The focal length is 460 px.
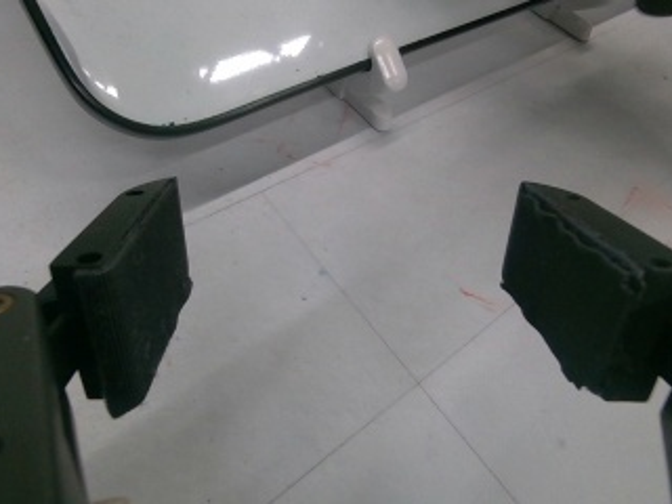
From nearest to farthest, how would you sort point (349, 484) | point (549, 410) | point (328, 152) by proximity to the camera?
point (349, 484)
point (549, 410)
point (328, 152)

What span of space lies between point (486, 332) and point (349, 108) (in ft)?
0.398

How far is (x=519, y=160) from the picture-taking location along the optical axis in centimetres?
21.6

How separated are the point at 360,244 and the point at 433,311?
0.120 feet

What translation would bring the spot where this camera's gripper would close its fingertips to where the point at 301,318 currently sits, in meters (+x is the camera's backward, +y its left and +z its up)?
(-0.045, 0.012, -0.027)

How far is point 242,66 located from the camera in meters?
0.159

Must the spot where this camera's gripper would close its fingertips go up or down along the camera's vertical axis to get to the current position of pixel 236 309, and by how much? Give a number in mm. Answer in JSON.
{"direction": "down", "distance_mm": 24}

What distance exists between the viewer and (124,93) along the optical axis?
5.48 inches

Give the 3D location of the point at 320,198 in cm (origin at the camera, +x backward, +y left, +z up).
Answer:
(-18.4, 0.7, 2.2)

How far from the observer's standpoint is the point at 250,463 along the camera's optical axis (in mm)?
126

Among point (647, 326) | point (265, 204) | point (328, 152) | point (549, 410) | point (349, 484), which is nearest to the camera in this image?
point (647, 326)

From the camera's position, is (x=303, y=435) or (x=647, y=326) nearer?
(x=647, y=326)

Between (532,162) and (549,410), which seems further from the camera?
(532,162)

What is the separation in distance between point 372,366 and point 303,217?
0.207 feet

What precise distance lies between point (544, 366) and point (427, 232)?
6.4cm

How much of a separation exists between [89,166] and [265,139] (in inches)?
2.82

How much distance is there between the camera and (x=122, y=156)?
0.180m

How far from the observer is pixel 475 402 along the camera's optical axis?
5.79 inches

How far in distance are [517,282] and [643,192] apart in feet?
0.519

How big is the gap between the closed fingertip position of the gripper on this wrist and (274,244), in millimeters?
64

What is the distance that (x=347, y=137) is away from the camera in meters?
0.206

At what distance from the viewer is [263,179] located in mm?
185

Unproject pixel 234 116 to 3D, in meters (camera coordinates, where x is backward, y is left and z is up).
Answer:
(-0.159, 0.036, 0.048)

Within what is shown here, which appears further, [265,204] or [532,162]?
[532,162]

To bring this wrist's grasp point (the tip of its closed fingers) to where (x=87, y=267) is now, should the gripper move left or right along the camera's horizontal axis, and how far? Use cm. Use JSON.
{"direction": "left", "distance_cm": 3.9}

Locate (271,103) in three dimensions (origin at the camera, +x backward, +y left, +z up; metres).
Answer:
(-0.166, 0.024, 0.054)

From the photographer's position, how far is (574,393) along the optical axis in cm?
15.5
